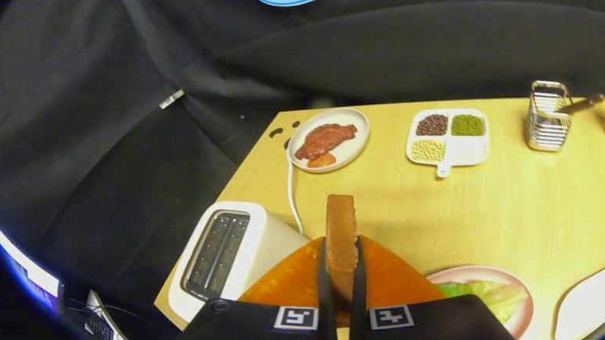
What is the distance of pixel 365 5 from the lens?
438mm

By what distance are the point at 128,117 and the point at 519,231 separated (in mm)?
1084

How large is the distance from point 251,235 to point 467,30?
607mm

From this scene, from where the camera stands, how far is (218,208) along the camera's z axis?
13.65 inches

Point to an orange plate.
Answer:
(291,281)

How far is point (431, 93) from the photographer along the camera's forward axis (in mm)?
576

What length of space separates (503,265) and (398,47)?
22.13 inches

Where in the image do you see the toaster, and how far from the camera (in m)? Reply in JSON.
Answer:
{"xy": [225, 254], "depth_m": 0.291}

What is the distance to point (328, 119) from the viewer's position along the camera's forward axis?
0.664 metres

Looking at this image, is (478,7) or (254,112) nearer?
(478,7)

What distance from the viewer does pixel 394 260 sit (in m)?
0.108

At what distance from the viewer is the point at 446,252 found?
0.314m

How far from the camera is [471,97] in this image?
1.726 feet

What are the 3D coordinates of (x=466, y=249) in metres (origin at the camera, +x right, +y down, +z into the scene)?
(0.229, 0.144, 0.300)

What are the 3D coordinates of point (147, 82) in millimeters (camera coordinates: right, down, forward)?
(-590, -334, 759)

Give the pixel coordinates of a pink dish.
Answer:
[524, 316]

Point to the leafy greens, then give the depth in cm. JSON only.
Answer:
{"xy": [497, 299], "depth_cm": 21.3}

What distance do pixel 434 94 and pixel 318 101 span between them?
35.2 cm

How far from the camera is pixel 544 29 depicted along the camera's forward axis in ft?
0.906

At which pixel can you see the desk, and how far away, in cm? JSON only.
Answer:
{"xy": [540, 215], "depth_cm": 25.9}

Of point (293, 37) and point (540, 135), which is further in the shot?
point (293, 37)

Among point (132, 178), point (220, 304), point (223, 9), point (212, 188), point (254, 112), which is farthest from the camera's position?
point (212, 188)
